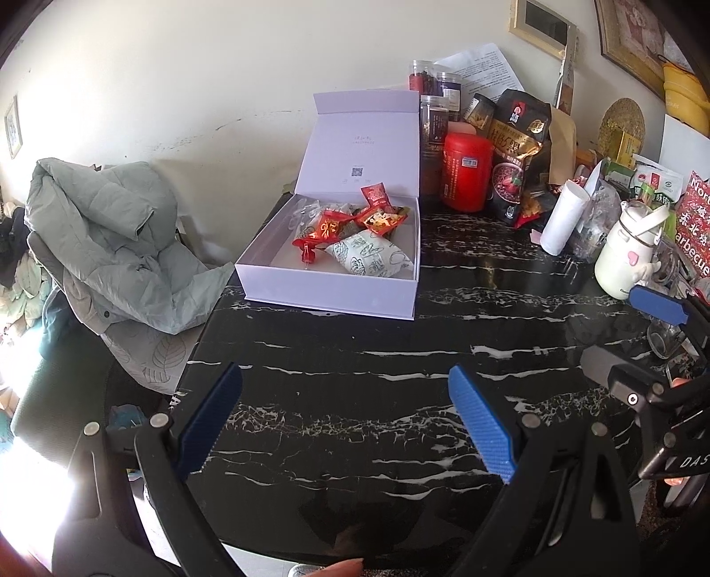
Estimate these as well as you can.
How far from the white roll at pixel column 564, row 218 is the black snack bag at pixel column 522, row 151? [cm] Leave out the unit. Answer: 15.3
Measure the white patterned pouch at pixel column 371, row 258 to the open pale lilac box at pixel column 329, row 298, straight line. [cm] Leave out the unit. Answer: 7.1
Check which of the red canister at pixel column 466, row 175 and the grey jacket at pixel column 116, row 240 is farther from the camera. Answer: grey jacket
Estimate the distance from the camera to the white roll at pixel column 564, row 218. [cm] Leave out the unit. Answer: 34.5
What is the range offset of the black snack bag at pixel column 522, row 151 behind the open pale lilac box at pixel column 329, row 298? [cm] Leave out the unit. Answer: 7.5
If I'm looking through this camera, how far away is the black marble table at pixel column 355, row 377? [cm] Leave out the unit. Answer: 26.4
